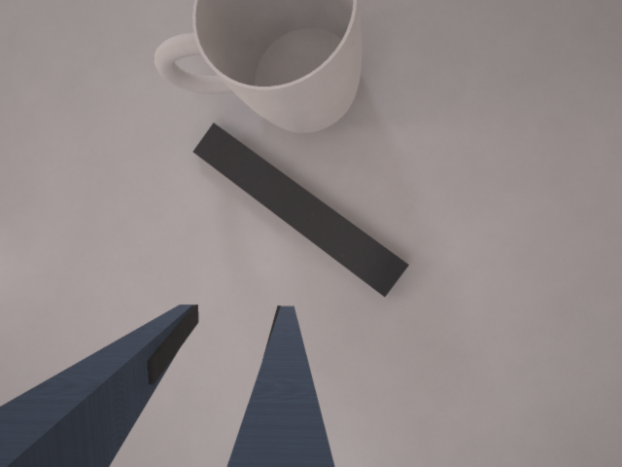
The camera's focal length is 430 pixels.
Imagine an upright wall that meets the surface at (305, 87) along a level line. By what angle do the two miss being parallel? 0 deg
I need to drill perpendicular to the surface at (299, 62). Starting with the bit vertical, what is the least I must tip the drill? 0 deg
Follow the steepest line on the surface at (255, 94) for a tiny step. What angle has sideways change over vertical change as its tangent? 0 deg
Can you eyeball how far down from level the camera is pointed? 78 deg
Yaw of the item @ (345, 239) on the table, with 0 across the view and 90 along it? 37 deg
